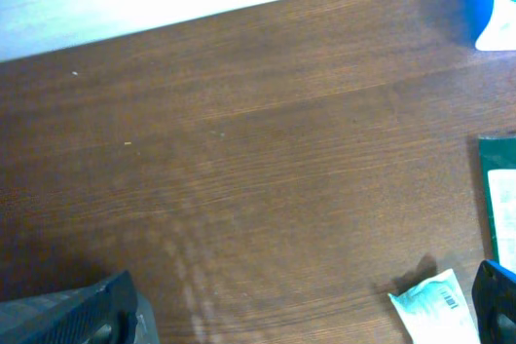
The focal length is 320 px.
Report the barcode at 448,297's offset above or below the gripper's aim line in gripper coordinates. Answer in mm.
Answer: 200 mm down.
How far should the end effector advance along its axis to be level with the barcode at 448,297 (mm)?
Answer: About 181 mm.
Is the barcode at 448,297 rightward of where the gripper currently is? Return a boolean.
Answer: true
